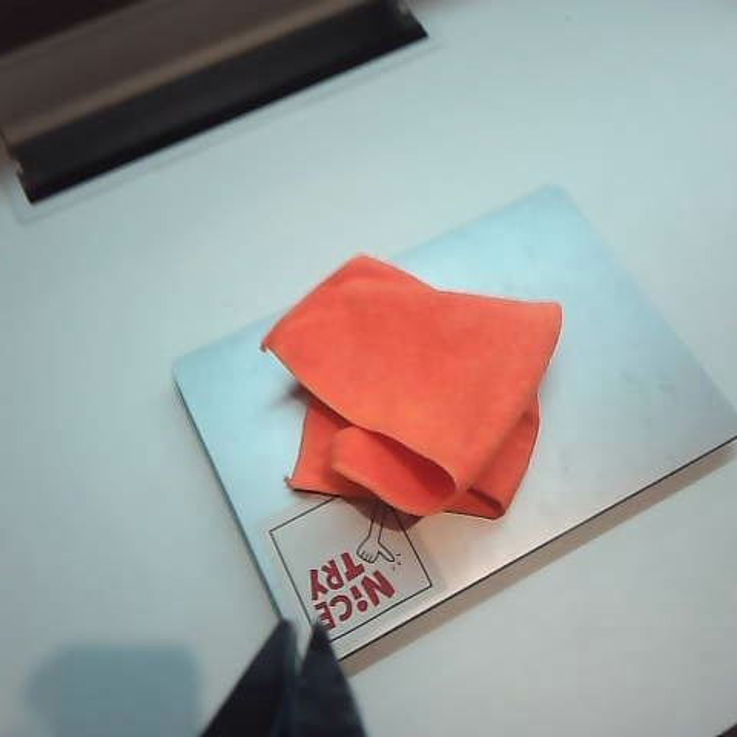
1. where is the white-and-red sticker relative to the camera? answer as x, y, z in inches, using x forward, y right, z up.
(17.2, -0.4, -4.9)
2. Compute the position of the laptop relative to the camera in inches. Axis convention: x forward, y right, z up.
(18.9, 6.7, -0.4)
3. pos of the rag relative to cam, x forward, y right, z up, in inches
(17.2, 1.4, -0.4)
